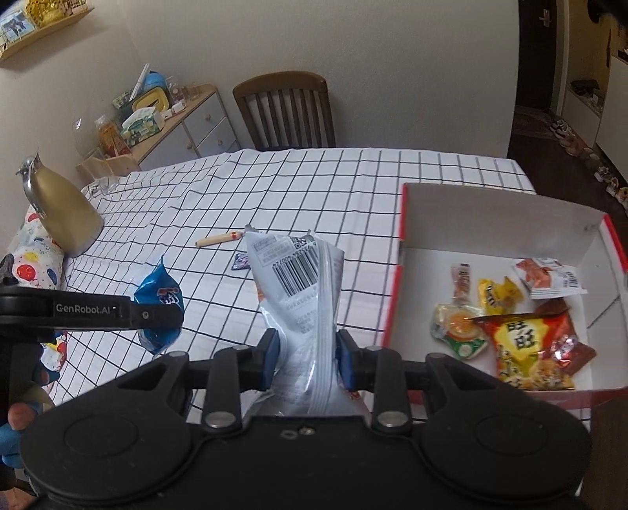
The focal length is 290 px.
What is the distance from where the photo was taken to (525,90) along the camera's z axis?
1.793m

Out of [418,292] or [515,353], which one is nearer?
[515,353]

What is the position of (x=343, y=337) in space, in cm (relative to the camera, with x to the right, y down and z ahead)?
(1.5, 3.0, 12.0)

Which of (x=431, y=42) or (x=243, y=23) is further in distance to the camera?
(x=243, y=23)

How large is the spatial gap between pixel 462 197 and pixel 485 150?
3.642ft

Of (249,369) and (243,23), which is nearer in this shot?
(249,369)

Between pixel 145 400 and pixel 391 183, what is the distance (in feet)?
1.601

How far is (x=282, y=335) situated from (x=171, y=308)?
118 mm

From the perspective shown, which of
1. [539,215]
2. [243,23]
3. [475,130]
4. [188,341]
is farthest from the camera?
[475,130]

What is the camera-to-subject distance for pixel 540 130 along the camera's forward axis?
5.609 feet

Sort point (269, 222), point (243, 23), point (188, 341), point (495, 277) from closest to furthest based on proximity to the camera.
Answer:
1. point (495, 277)
2. point (188, 341)
3. point (269, 222)
4. point (243, 23)

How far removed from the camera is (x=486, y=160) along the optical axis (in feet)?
1.526

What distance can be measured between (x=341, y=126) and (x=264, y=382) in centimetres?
129.3

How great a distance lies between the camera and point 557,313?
7.59 inches

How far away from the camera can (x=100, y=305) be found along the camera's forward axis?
0.137m

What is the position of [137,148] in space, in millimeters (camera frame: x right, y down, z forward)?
(-622, -433, 868)

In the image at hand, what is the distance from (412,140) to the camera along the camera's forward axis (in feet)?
3.804

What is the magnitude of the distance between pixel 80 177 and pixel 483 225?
1.202 meters

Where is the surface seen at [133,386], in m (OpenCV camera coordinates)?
(-0.050, 0.034, 0.069)

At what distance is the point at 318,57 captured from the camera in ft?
3.092

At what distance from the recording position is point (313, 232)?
0.443 metres

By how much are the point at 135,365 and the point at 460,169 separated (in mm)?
635

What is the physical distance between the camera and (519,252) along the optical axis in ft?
1.047
